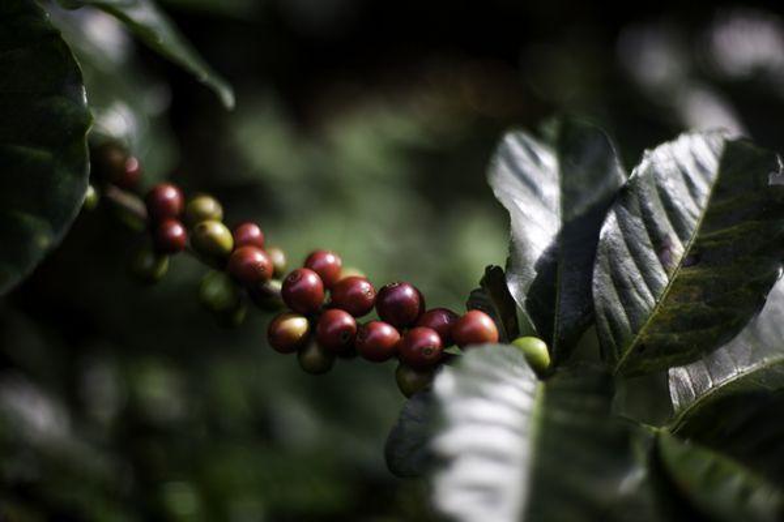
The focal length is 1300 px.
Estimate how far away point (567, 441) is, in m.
0.323
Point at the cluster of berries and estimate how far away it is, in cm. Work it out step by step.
Location: (370, 337)
Edges: (286, 306), (493, 342)
Span in pixels = sqrt((493 - 286)^2 + (342 - 306)^2) = 210 px
Physical span: about 6.3 cm
Distance = focal length * physical span / span in pixels = 1300 * 6.3 / 210 = 39.0 cm
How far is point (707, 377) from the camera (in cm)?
38.6
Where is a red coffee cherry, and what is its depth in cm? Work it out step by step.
Location: (474, 329)
Edges: (452, 330), (497, 328)
Span in pixels = sqrt((497 - 452)^2 + (330 - 328)^2) = 45 px
Physical span: about 1.3 cm
Distance = focal length * physical span / span in pixels = 1300 * 1.3 / 45 = 37.6 cm
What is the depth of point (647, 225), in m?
0.392
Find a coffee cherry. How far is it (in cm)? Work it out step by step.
Location: (400, 304)
Edges: (376, 299), (424, 309)
Span in pixels = sqrt((424 - 376)^2 + (309 - 299)^2) = 49 px
Physical span: about 1.4 cm
Distance = focal length * physical span / span in pixels = 1300 * 1.4 / 49 = 37.1 cm
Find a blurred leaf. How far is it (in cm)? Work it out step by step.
Location: (554, 223)
Edges: (554, 359), (559, 122)
Span in pixels = sqrt((559 - 554)^2 + (359 - 122)^2) = 237 px
Physical span: about 7.5 cm
Distance = focal length * physical span / span in pixels = 1300 * 7.5 / 237 = 41.1 cm
